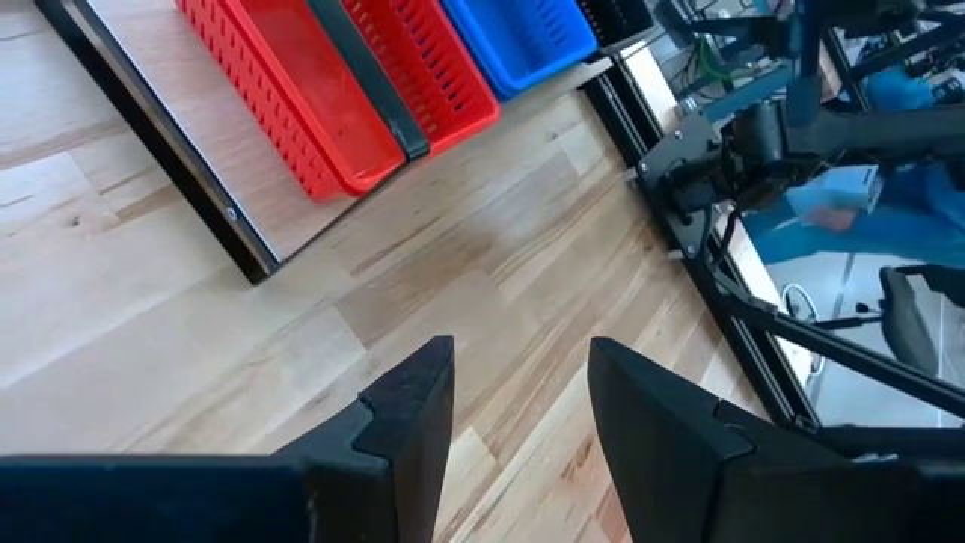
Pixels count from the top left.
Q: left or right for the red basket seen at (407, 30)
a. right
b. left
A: b. left
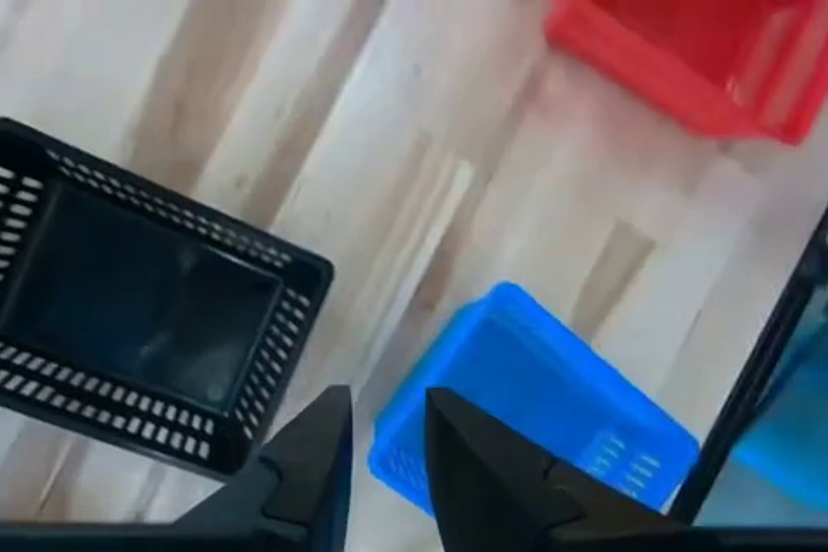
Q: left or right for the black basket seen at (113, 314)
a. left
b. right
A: a. left
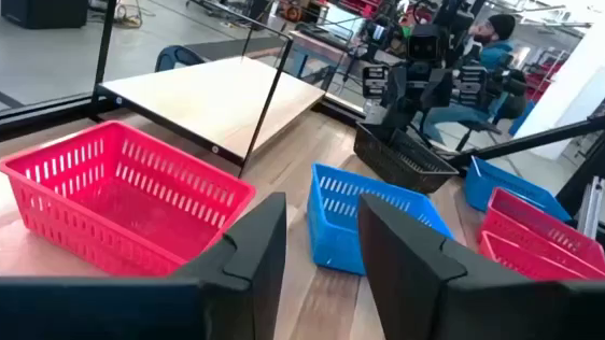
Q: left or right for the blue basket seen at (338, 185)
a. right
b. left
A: a. right
